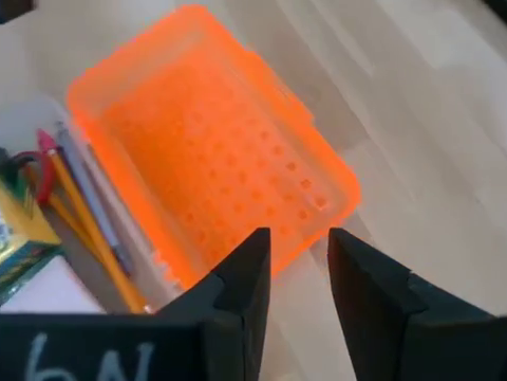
Distance between end-effector fingertips and the lid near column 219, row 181? -> Approximately 176 mm
Distance between end-effector fingertips and the grey pen? -> Approximately 212 mm
